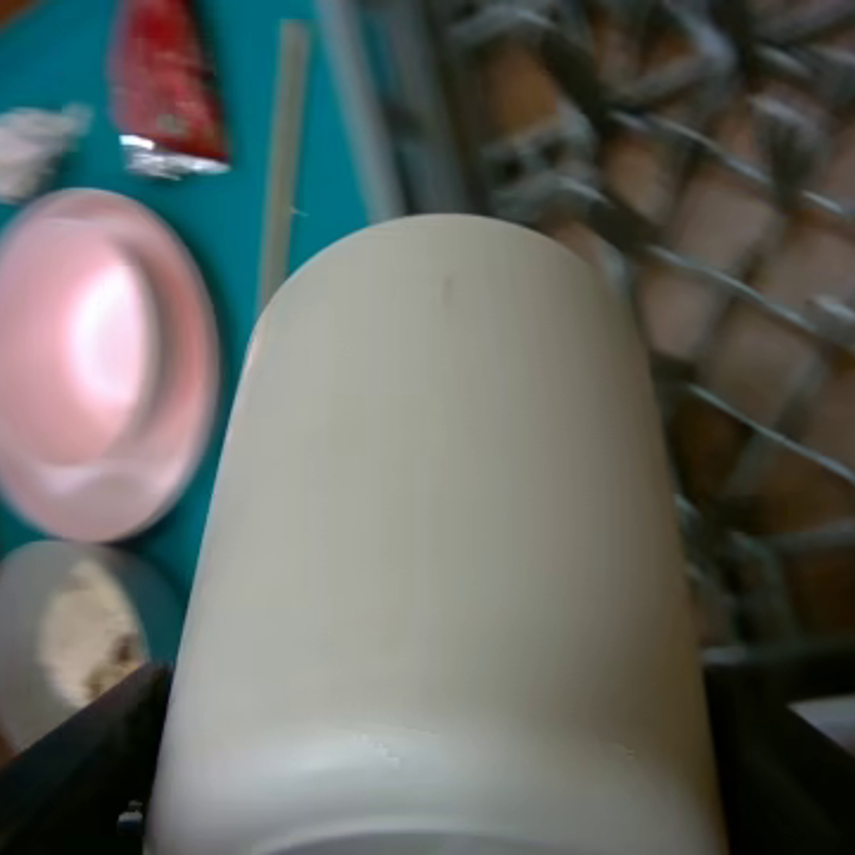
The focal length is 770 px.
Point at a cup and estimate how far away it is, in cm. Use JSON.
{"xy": [442, 476], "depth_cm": 8.5}
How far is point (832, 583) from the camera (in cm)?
26.6
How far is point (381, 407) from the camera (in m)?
0.092
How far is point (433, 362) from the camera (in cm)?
9.6
